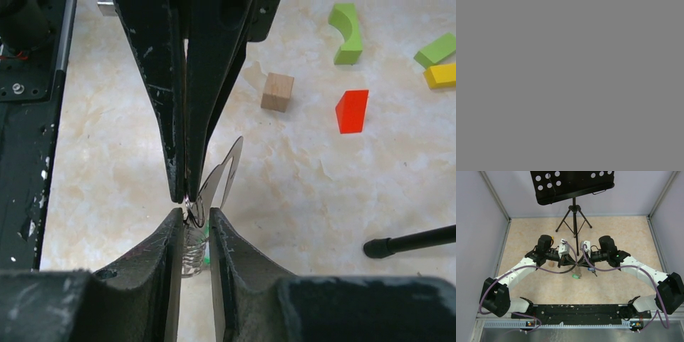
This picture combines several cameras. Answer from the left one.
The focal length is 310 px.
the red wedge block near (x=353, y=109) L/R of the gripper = Right
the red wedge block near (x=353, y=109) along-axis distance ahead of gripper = 192 millimetres
